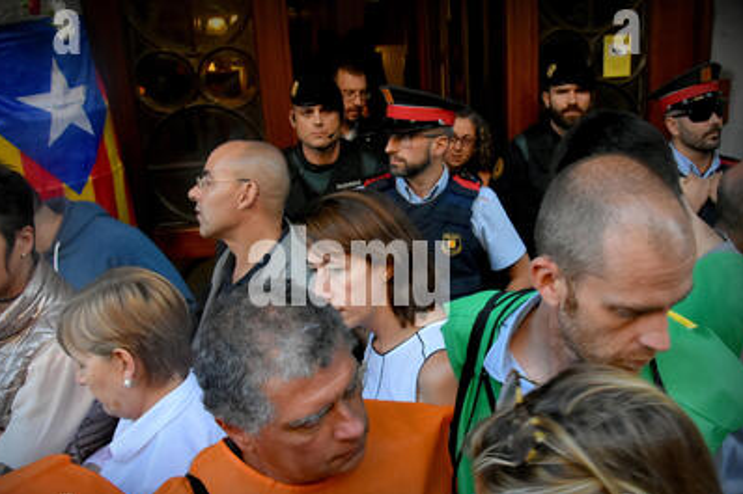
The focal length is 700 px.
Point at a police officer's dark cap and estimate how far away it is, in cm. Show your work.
Pixel: (415, 110)
Endpoints: (385, 109), (462, 109)
Apparent span = 462 − 385 = 77 px
True span ≈ 23.9 cm
Distance = focal length × true span ÷ apparent span = 700 × 23.9 ÷ 77 = 217.3 cm
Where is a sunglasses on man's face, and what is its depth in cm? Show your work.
Pixel: (702, 109)
Endpoints: (674, 114), (721, 105)
Apparent span = √((721 − 674)² + (114 − 105)²) = 48 px
True span ≈ 15.2 cm
Distance = focal length × true span ÷ apparent span = 700 × 15.2 ÷ 48 = 221.7 cm
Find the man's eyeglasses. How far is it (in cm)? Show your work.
Pixel: (211, 181)
Endpoints: (196, 179), (249, 179)
Apparent span = 249 − 196 = 53 px
True span ≈ 14.0 cm
Distance = focal length × true span ÷ apparent span = 700 × 14.0 ÷ 53 = 184.9 cm
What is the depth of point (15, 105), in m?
1.652
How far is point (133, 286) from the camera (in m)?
1.427
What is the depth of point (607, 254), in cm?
123.2
